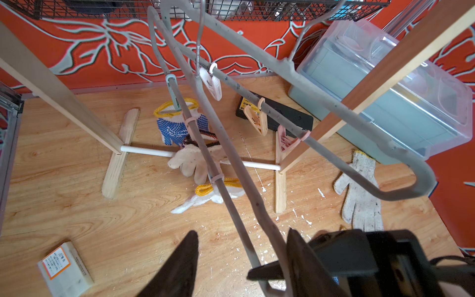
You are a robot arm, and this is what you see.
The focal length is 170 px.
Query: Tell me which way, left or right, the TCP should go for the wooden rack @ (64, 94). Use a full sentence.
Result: Relative to my fingers, the wooden rack @ (64, 94) is on my left.
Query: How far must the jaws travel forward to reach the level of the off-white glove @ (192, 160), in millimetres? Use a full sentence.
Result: The forward distance from the fingertips along the gripper's pointing direction to the off-white glove @ (192, 160) is 312 millimetres.
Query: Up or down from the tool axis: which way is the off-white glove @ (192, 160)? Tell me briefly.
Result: Move the gripper down.
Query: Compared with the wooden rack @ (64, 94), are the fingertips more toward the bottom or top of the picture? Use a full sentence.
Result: The fingertips are closer to the bottom edge than the wooden rack @ (64, 94).
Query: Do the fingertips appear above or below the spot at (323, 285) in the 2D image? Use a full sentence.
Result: The fingertips appear above the spot at (323, 285) in the 2D image.
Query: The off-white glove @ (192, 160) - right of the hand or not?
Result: no
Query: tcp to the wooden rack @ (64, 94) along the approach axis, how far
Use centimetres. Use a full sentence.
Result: Along the tool axis, the wooden rack @ (64, 94) sits beyond the tool tip by 17.2 centimetres.
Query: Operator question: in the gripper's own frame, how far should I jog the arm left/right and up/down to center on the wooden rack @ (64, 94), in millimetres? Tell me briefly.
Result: Go 243 millimetres left and 41 millimetres up.
